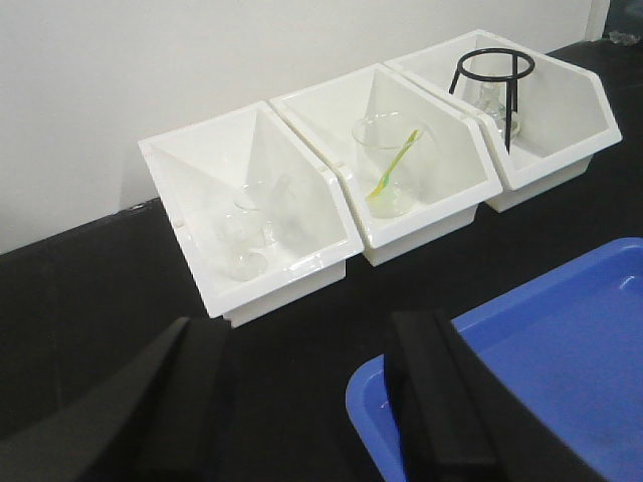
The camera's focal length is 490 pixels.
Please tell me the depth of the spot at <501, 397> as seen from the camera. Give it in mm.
89 mm
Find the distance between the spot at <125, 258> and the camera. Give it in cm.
58.1 cm
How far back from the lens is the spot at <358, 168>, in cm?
54.6 cm
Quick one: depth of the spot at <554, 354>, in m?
0.417 m
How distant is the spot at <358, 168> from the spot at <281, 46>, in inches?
7.9 in
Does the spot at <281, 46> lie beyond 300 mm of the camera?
Yes
